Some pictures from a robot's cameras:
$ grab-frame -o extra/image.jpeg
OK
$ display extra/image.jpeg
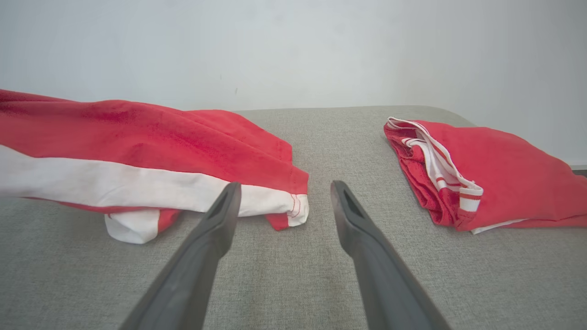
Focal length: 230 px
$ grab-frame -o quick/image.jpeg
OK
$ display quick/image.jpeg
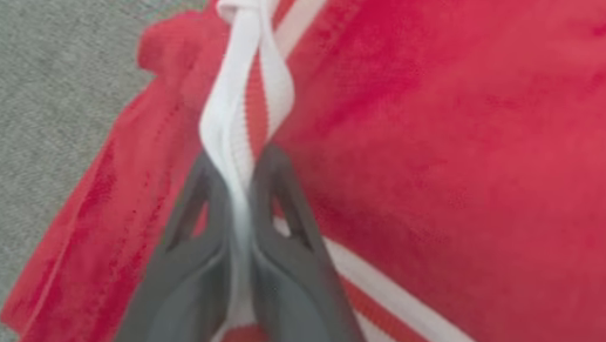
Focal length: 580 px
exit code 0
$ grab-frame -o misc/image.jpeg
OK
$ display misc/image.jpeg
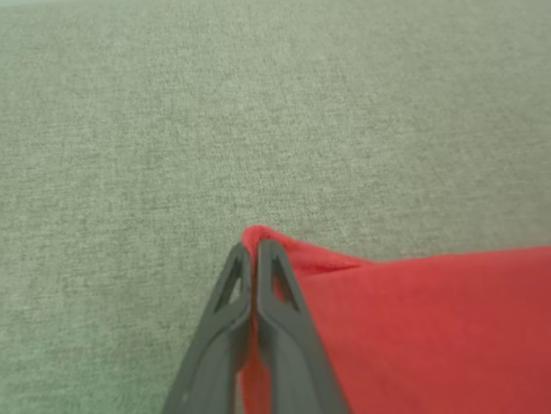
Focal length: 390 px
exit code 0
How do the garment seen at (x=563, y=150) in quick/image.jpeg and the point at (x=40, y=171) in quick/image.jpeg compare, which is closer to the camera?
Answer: garment seen at (x=563, y=150) in quick/image.jpeg
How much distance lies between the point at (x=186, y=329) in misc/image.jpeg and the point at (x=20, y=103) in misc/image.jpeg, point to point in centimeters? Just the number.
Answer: 11.6
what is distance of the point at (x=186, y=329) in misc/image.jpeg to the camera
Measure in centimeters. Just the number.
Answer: 10.4
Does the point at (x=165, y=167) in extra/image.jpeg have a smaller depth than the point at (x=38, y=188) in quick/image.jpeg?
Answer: no
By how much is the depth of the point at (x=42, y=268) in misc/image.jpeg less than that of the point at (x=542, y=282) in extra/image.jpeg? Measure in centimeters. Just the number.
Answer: 5.2
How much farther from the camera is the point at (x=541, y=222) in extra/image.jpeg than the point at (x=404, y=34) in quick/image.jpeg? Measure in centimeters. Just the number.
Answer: 6.1
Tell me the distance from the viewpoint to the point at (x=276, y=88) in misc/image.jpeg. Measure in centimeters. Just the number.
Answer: 16.1
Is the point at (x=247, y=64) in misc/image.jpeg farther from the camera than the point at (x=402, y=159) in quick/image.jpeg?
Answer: yes
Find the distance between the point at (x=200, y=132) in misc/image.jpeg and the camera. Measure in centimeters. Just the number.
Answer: 14.4
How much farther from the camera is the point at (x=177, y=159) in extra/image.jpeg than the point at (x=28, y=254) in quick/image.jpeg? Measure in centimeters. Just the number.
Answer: 5.2
